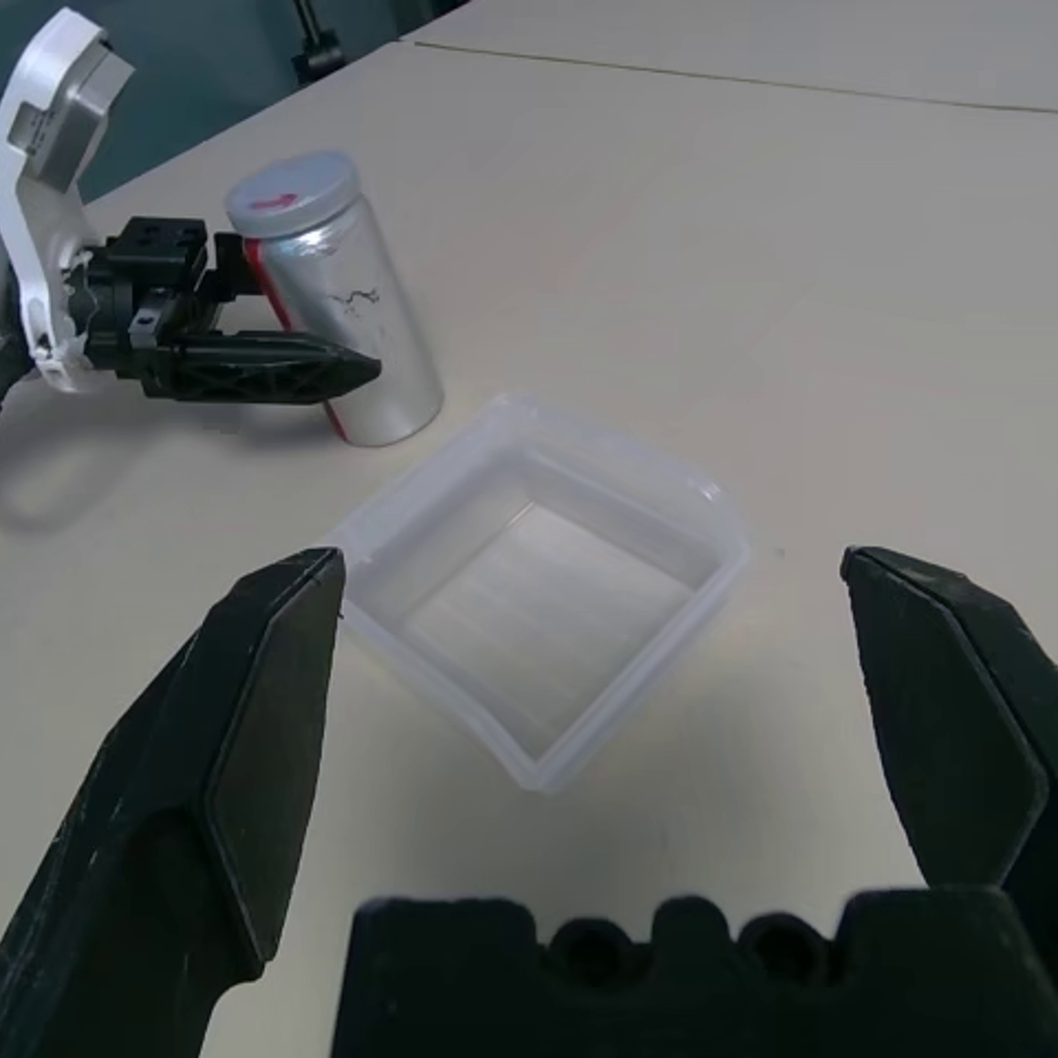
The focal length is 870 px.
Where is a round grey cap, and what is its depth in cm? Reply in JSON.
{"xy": [300, 192], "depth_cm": 34.5}
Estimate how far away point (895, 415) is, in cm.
34.5
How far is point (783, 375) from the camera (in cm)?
37.8
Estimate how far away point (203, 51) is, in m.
1.304
